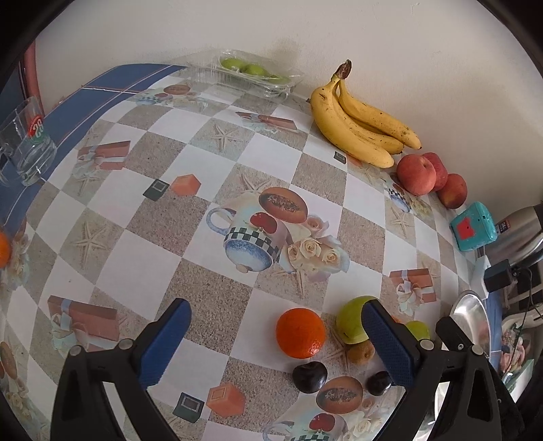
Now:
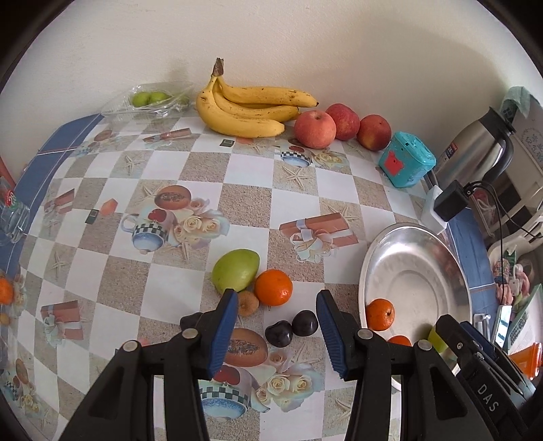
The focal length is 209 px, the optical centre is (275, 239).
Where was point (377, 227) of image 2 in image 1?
[448, 288]
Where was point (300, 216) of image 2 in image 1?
[403, 266]
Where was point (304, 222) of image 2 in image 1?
[406, 274]
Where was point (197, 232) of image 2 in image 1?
[315, 261]
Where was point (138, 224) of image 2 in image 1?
[235, 226]
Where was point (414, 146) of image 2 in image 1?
[487, 220]
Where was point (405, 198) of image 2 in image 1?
[464, 262]
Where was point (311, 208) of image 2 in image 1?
[411, 260]
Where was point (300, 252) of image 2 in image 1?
[401, 303]
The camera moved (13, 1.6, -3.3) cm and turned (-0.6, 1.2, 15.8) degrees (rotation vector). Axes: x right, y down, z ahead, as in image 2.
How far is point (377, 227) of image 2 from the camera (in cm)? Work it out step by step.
Same point in image 1: (448, 288)
Lens distortion: too large to triangulate
Estimated depth: about 27.9 cm
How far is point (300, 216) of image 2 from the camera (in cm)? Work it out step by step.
Same point in image 1: (403, 266)
Lens distortion: too large to triangulate
Estimated depth: about 26.4 cm
